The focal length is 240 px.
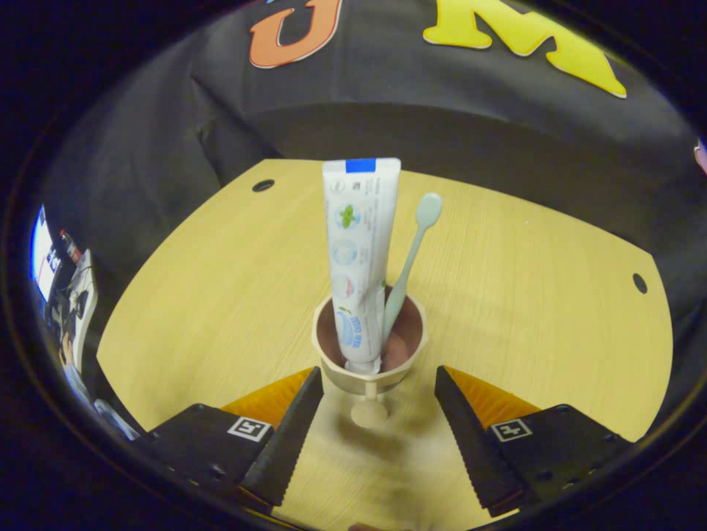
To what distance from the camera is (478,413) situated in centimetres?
7.7

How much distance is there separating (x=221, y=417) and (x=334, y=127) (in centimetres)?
55.5

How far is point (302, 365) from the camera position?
0.703ft

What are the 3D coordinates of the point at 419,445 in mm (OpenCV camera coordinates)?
(52, 182, 146)

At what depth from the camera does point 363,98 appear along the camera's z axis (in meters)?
0.356

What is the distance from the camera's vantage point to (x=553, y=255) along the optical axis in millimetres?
264

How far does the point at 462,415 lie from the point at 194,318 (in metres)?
0.330

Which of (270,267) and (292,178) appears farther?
(292,178)

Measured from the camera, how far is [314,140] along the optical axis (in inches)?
19.22

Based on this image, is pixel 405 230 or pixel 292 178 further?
pixel 292 178

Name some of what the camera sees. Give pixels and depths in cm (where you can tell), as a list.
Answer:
- pale green toothbrush (414,243)
- white toothpaste tube (359,243)
- beige cup (369,385)
- wooden table (543,296): 22.5 cm

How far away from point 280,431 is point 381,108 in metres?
0.517

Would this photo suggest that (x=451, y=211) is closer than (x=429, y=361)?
No

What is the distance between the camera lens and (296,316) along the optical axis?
0.830 ft

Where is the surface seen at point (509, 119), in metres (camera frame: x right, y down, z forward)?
(0.249, -0.288, 0.259)

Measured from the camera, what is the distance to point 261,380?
205 millimetres

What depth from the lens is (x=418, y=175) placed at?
44.3 centimetres

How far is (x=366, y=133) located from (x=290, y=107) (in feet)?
0.708
